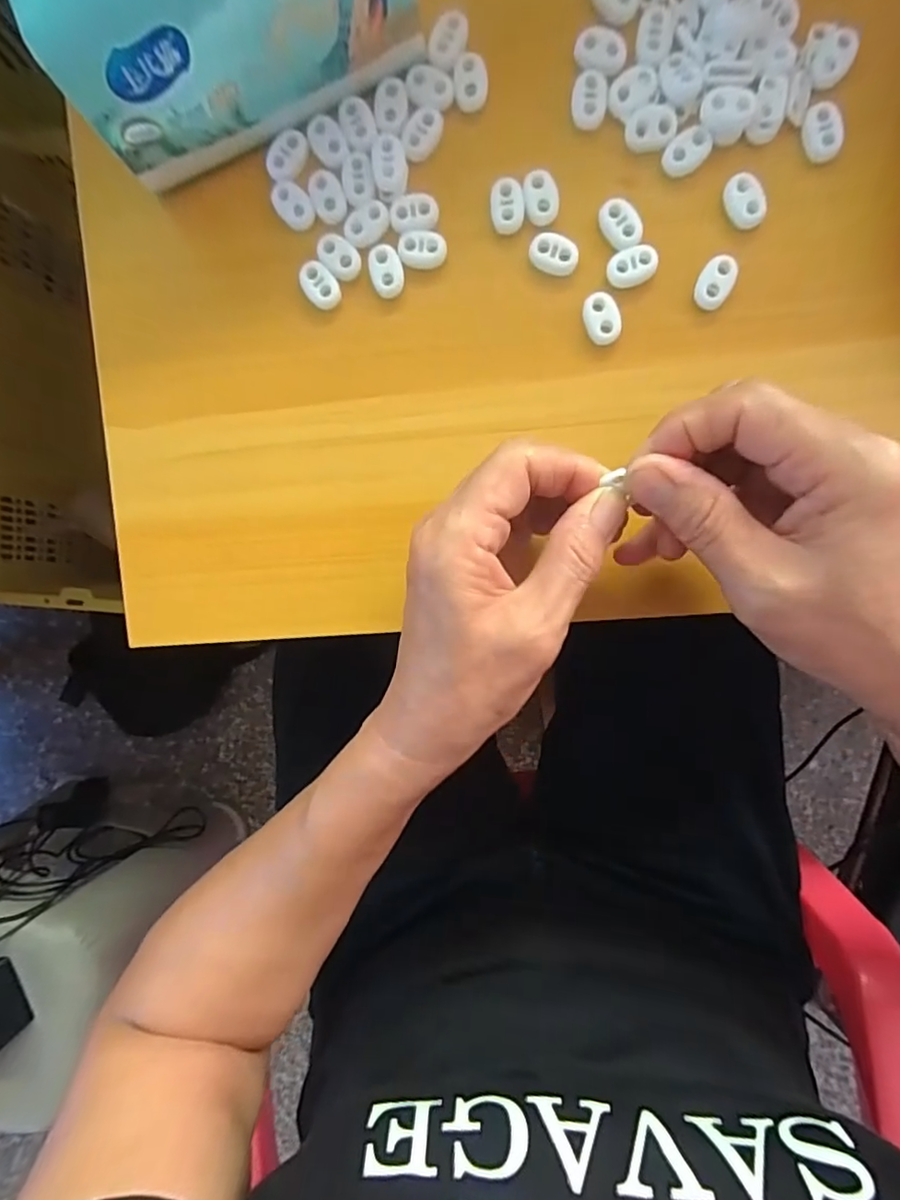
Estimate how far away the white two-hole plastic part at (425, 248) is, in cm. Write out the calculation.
Edges: (397, 250), (447, 250)
True size ≈ 2.3 cm
Apparent size = 447 − 397 = 50 px
Focal length ≈ 560 px
Distance from the camera = focal length × true size / apparent size = 560 × 2.3 / 50 = 25.8 cm
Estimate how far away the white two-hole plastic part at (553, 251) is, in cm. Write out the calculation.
Edges: (528, 254), (579, 254)
True size ≈ 2.3 cm
Apparent size = 579 − 528 = 51 px
Distance from the camera = focal length × true size / apparent size = 560 × 2.3 / 51 = 25.3 cm
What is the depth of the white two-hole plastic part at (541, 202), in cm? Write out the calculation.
Edges: (537, 169), (544, 228)
True size ≈ 2.7 cm
Apparent size = √((544 − 537)² + (228 − 169)²) = 59 px
Distance from the camera = focal length × true size / apparent size = 560 × 2.7 / 59 = 25.6 cm
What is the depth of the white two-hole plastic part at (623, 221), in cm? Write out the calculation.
Edges: (618, 197), (618, 251)
True size ≈ 2.4 cm
Apparent size = 251 − 197 = 54 px
Distance from the camera = focal length × true size / apparent size = 560 × 2.4 / 54 = 24.9 cm
